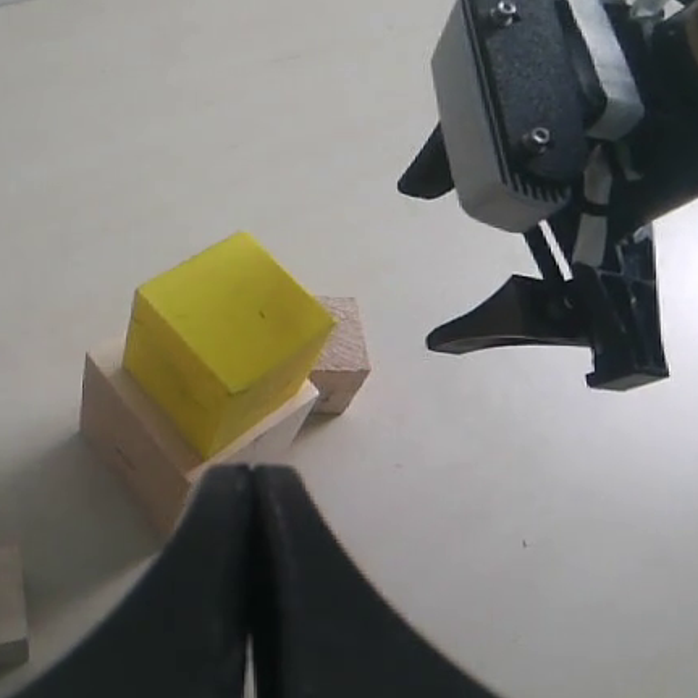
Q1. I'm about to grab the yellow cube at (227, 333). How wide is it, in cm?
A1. 8.1

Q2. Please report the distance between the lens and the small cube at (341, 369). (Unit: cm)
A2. 42.5

